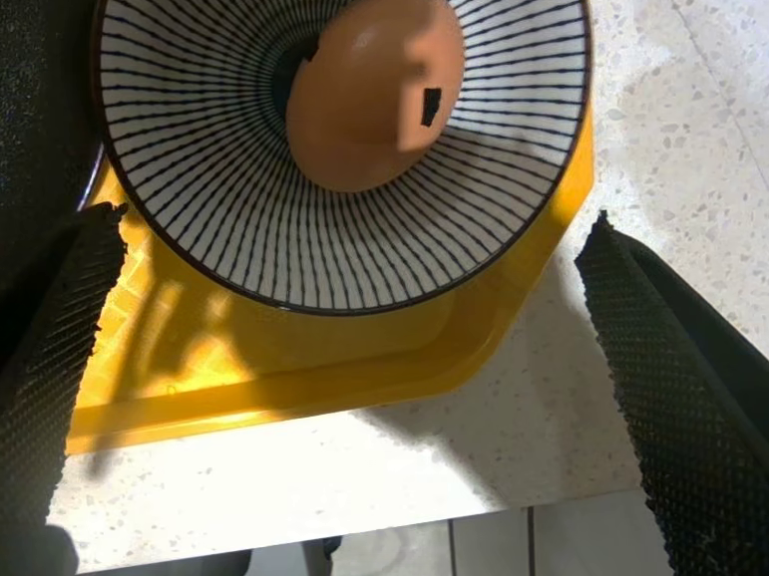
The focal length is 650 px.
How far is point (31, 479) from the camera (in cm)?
8.4
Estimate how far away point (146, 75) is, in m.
0.159
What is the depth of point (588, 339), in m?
0.240
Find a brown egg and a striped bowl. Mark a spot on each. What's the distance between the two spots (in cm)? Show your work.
Brown egg: pixel (374, 89), depth ≈ 16.3 cm
Striped bowl: pixel (207, 156), depth ≈ 17.9 cm
Difference in the image plane ≈ 4.7 cm
Depth difference = 17.9 − 16.3 = 1.6 cm
Total distance = √(difference in the image plane² + depth difference²) = √(4.7² + 1.6²) = 5.0 cm
